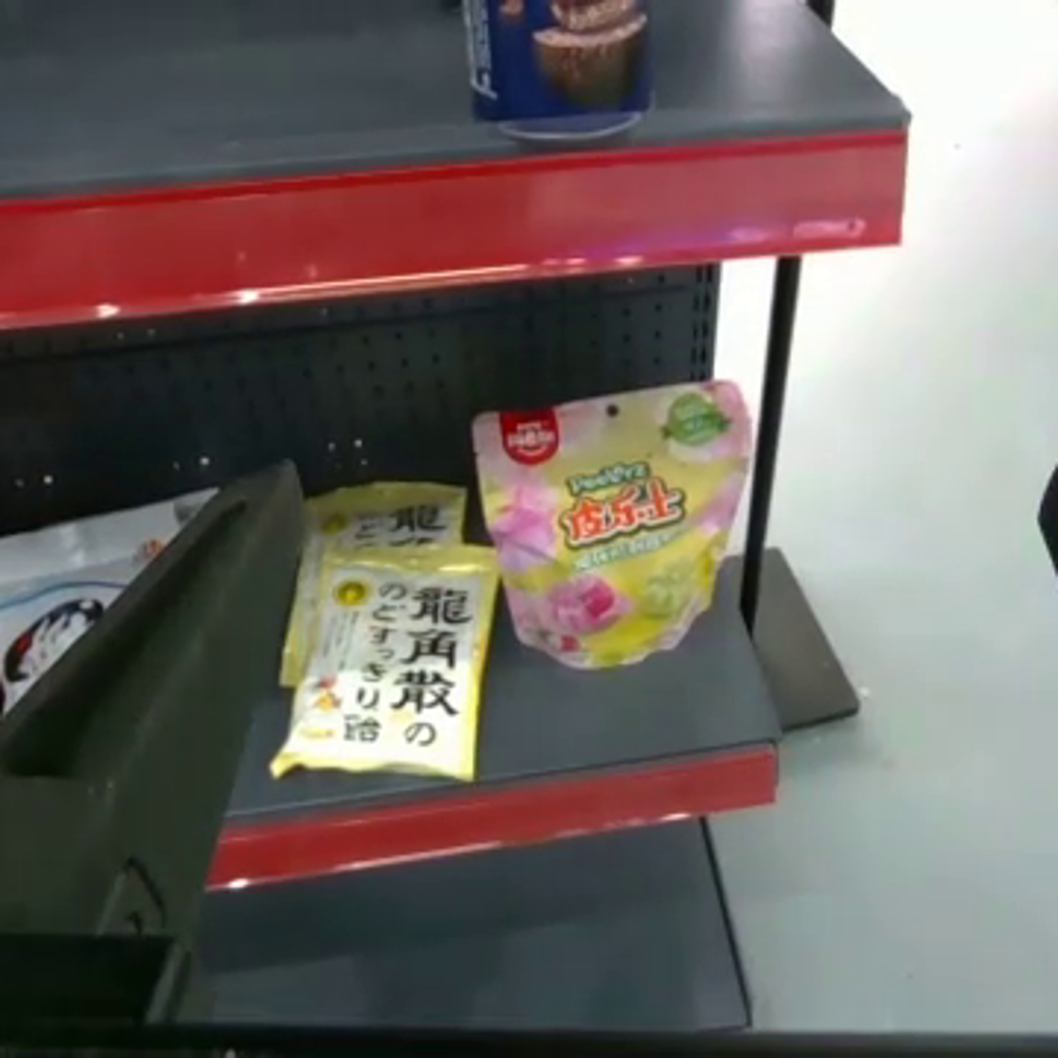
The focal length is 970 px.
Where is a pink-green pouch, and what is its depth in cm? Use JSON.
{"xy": [615, 559], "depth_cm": 64.3}
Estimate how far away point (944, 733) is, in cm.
129.3
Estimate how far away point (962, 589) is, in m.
1.460
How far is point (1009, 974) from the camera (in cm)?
108.9
